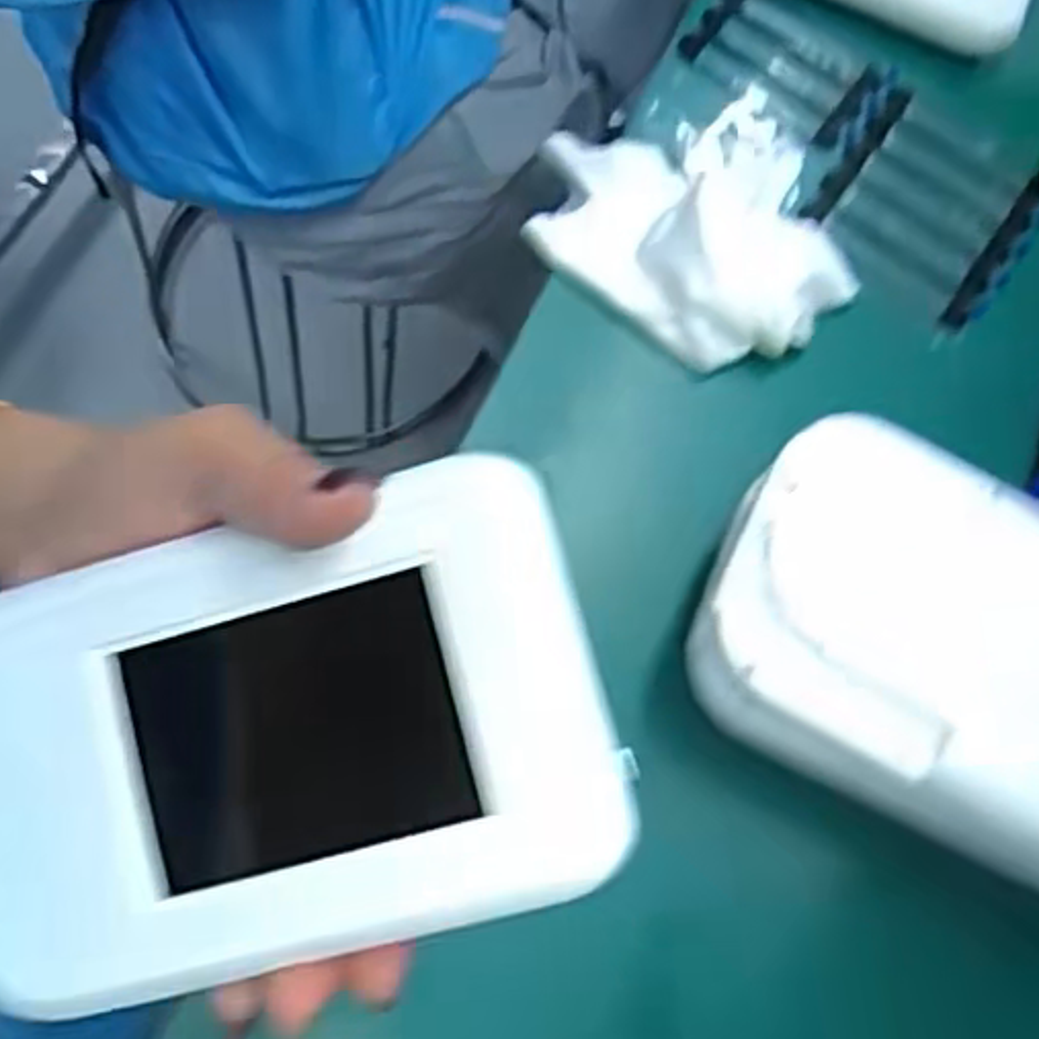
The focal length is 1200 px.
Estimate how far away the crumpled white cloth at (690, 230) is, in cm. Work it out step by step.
Edge pixels: (523, 233), (801, 167)
Real size ≈ 11.5 cm
Apparent size = √((801 - 523)² + (233 - 167)²) = 286 px
Distance = focal length × real size / apparent size = 1200 × 11.5 / 286 = 48.3 cm
